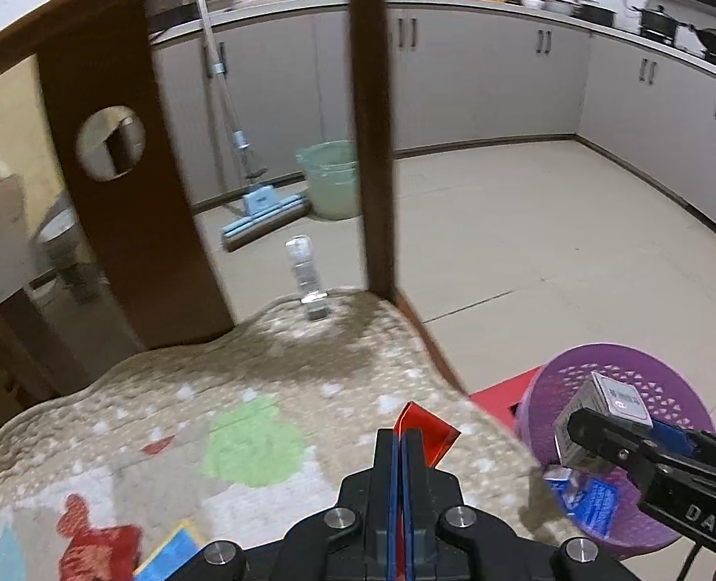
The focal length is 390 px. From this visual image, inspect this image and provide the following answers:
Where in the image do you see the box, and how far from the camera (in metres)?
(622, 397), 0.159 metres

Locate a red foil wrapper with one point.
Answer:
[430,436]

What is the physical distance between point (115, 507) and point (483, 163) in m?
1.77

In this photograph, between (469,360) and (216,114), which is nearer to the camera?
(469,360)

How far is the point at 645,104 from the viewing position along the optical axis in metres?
1.39

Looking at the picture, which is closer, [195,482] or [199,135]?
[195,482]

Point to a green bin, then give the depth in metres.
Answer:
(330, 176), 1.207 metres

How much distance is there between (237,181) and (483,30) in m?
1.24

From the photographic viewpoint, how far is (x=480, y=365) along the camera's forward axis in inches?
32.65

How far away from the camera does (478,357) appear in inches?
33.34

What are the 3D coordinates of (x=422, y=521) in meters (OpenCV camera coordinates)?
(0.013, 0.049, 0.071)

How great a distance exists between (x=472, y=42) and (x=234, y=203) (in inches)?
48.41

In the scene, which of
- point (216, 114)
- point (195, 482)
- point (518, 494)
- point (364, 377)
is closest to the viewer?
point (518, 494)

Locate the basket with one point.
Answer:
(639, 529)

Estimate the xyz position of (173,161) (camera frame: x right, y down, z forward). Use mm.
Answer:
(-129, -92, 237)

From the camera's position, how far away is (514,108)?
170.7cm

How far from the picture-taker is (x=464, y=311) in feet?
3.15

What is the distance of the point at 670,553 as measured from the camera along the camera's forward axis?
41.8 centimetres

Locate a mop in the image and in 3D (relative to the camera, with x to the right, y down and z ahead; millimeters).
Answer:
(257, 223), at (-337, -227, 1257)

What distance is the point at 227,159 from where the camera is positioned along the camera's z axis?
4.575 feet

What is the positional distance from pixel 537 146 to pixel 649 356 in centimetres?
187.3

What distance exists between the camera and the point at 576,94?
1745 millimetres
